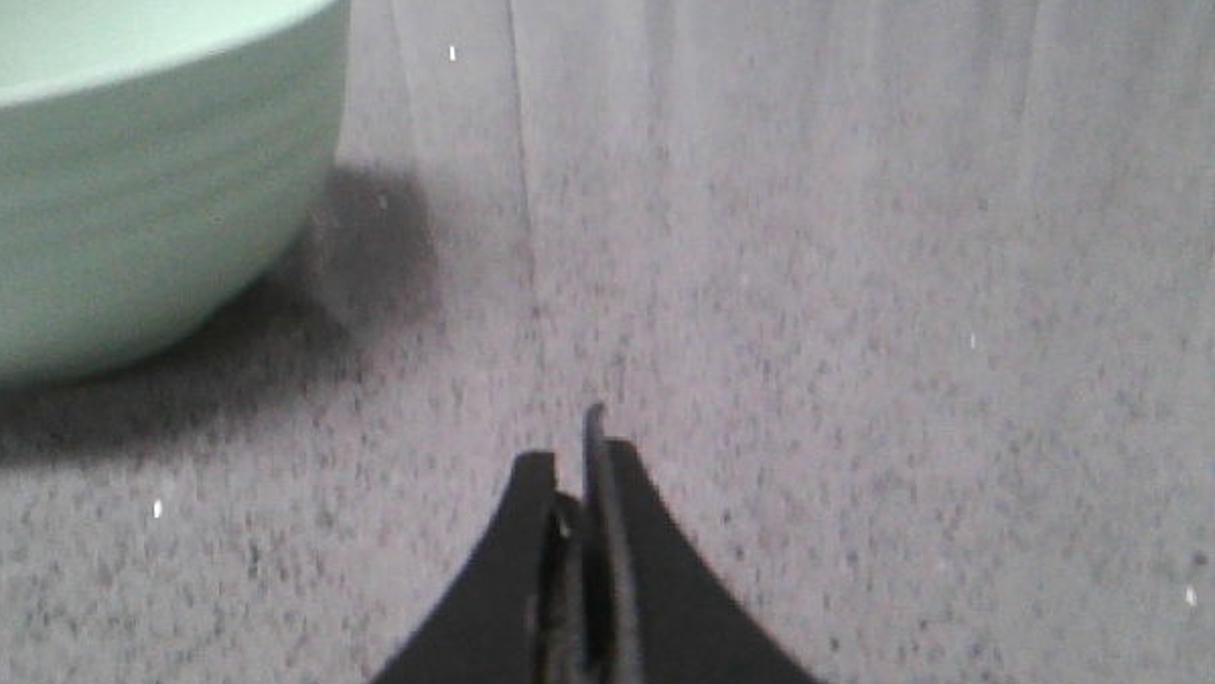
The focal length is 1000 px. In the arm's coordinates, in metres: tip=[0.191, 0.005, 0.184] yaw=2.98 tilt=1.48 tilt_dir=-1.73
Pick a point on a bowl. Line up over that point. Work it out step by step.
Bowl: at (130, 96)
Going straight down, the gripper lands: below the picture
Error right in the picture ≈ -0.096 m
Error up in the picture ≈ 0.121 m
Picture right, in the arm's axes = (cos(yaw), sin(yaw)) = (cos(2.98), sin(2.98)) = (-0.987, 0.161)
Picture up, in the arm's axes = (-sin(yaw), cos(yaw)) = (-0.161, -0.987)
Move = error right × picture right + error up × picture up = -0.096 × (-0.987, 0.161) + 0.121 × (-0.161, -0.987) = (0.075, -0.135) m
New position = tip + move = (0.191, 0.005) + (0.075, -0.135) = (0.266, -0.130) m
Length of the move = √(0.075² + (-0.135)²) = 0.154 m
Lined up before moving (within 0.02 m)? 0.154 ≥ 0.02, so no
